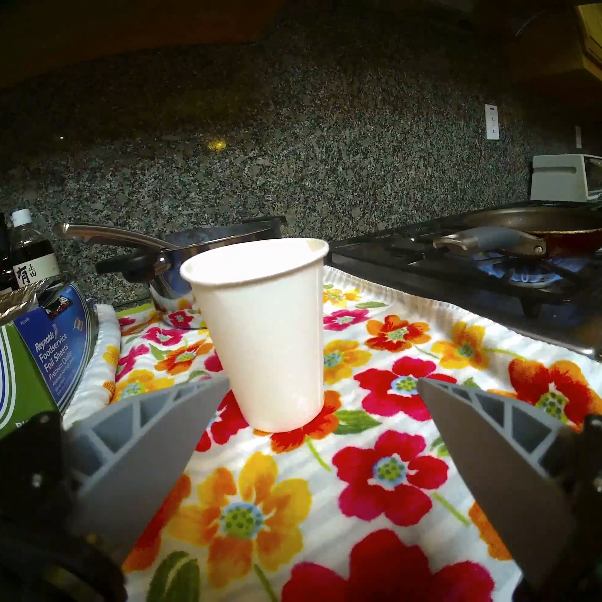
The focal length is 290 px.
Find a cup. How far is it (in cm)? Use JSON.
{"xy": [259, 291], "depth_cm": 13.5}
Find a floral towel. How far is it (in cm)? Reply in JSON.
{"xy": [348, 506], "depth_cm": 12.8}
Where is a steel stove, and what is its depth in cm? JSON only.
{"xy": [569, 302], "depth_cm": 23.1}
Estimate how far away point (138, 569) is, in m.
0.100
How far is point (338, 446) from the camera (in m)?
0.164
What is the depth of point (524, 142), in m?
0.971
